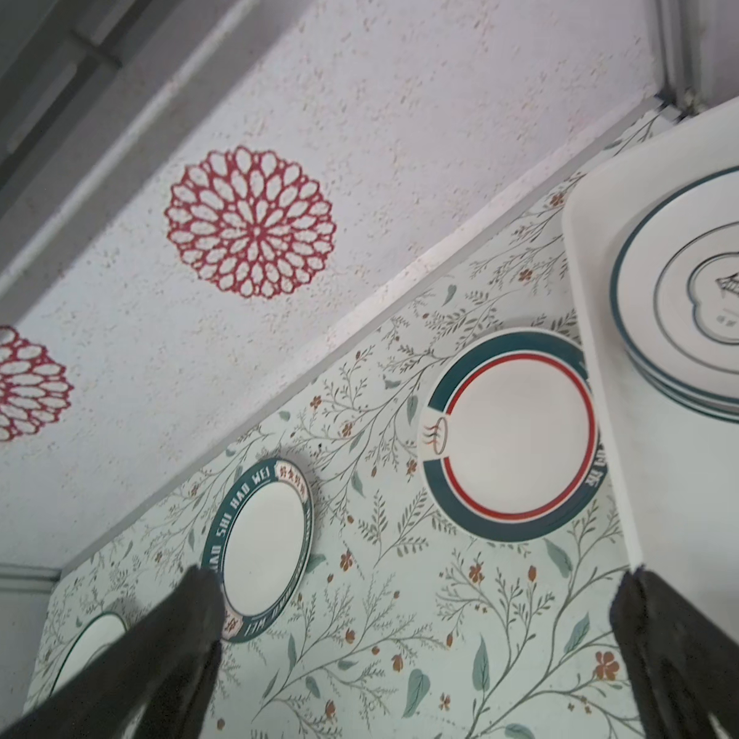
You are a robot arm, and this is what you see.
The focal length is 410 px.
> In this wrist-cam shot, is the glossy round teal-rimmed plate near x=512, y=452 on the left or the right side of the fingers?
right
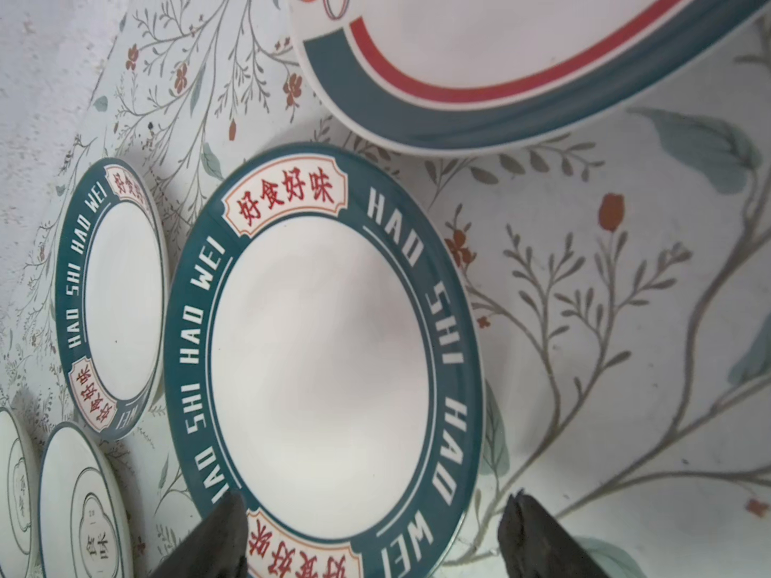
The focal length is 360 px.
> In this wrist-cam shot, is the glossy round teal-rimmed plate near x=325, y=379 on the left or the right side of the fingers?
left
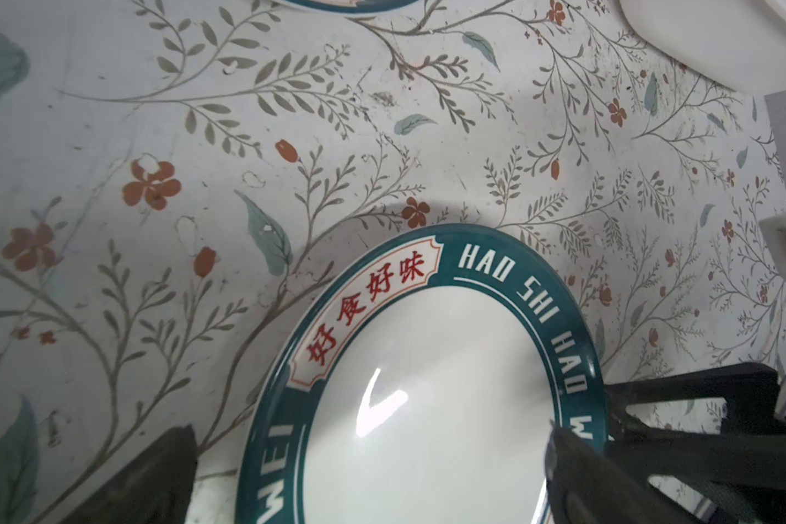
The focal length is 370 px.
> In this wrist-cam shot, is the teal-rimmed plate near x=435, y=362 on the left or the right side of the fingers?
right
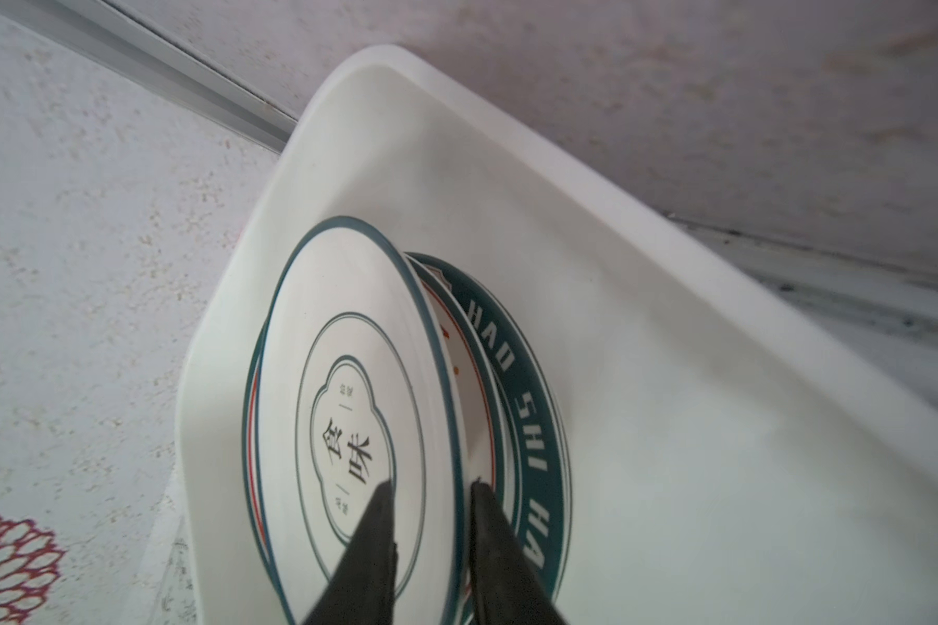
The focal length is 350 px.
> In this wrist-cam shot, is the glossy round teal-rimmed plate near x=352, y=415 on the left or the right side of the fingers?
left
